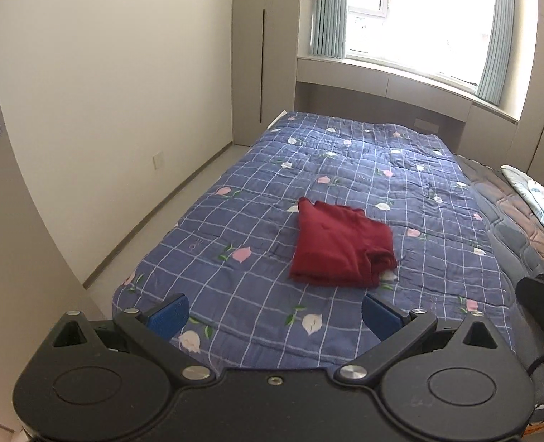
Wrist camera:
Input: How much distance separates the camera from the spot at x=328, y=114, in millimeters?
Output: 2338 millimeters.
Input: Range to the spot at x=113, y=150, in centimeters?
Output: 117.6 centimeters.
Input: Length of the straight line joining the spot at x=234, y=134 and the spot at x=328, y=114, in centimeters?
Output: 88.8 centimeters.
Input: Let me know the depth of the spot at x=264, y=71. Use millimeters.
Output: 1913 millimeters.
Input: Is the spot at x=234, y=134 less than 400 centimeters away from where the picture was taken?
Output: Yes.
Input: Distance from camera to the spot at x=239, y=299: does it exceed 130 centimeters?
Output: No.
